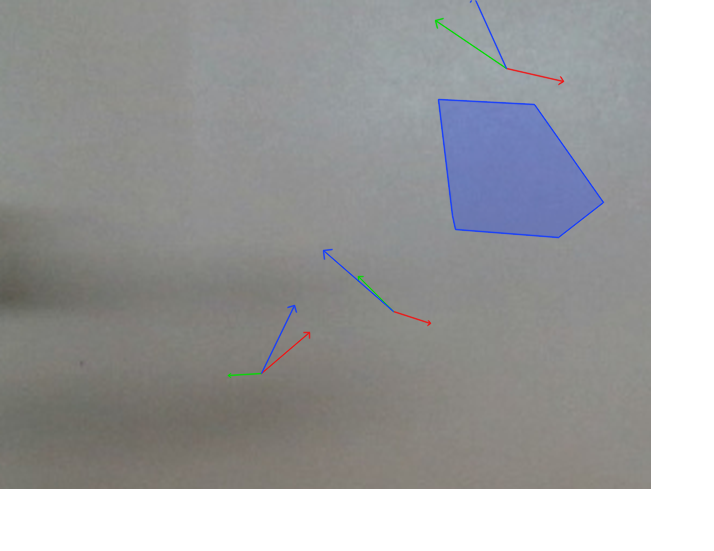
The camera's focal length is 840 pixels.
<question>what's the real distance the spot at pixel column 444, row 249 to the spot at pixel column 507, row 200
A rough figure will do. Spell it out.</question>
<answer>six centimetres</answer>
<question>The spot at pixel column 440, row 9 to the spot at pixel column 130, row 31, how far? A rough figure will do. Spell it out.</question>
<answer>twenty-three centimetres</answer>
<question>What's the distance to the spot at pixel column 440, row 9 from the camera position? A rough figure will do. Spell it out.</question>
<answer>sixty-three centimetres</answer>
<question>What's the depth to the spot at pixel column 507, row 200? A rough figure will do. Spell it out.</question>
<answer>sixty-four centimetres</answer>
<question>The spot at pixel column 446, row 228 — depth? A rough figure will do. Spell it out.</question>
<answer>sixty-five centimetres</answer>
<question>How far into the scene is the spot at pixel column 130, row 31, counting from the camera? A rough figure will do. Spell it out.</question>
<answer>sixty-four centimetres</answer>
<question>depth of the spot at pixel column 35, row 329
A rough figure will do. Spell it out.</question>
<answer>sixty-seven centimetres</answer>
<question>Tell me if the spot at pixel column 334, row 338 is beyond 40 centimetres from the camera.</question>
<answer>yes</answer>
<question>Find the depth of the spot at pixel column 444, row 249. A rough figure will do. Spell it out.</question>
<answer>sixty-five centimetres</answer>
